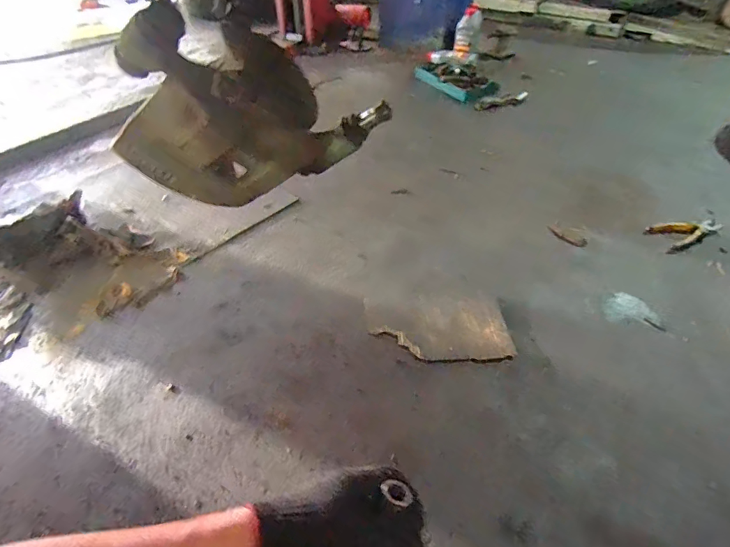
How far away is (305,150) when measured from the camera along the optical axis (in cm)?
36.4

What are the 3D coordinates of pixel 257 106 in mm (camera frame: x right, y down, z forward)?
(-80, -123, 312)

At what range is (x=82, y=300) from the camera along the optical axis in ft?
3.52

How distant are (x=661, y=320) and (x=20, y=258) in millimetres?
1690

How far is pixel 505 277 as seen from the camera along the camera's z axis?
1205mm

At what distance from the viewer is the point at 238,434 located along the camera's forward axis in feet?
2.73

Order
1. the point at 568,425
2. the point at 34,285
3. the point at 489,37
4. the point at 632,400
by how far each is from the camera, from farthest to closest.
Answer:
the point at 489,37 > the point at 34,285 > the point at 632,400 > the point at 568,425

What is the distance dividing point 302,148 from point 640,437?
2.942 feet

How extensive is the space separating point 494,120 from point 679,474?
1.54 meters

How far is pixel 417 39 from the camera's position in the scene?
2.34 metres

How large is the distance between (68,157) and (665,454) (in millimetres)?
2041

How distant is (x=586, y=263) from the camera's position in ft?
3.82

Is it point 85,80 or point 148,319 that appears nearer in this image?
point 148,319

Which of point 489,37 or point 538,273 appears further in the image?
point 489,37

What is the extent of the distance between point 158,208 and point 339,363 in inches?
32.59

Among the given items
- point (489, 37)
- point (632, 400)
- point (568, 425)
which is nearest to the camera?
point (568, 425)

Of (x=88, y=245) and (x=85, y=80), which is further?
(x=85, y=80)

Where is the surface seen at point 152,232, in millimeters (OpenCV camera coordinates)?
(-656, -126, 1274)

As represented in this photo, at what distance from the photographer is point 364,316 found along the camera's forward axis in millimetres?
1046

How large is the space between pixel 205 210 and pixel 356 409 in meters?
0.81

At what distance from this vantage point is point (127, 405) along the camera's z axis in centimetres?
87.5

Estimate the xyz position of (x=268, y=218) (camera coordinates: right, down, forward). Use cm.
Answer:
(-31.1, -17.7, 135.4)

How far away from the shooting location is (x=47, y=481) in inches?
29.65
